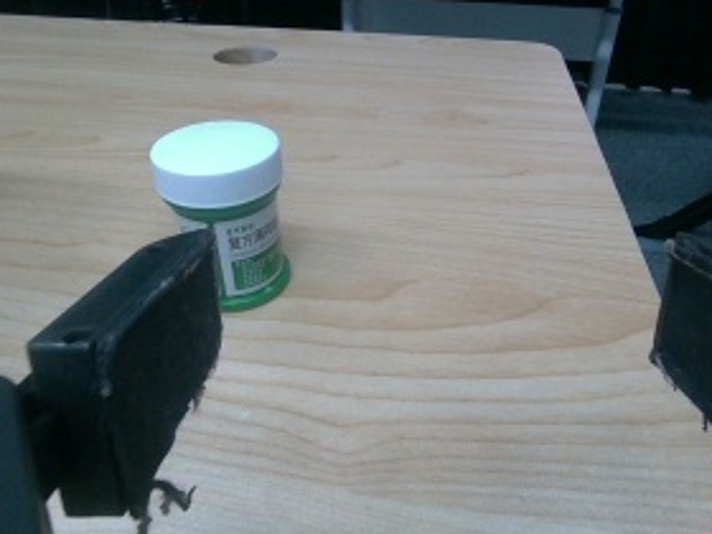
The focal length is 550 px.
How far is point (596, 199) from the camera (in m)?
0.257
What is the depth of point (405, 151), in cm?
29.7
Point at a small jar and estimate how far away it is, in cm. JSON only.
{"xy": [217, 158], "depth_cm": 17.0}
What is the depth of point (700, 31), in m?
1.851
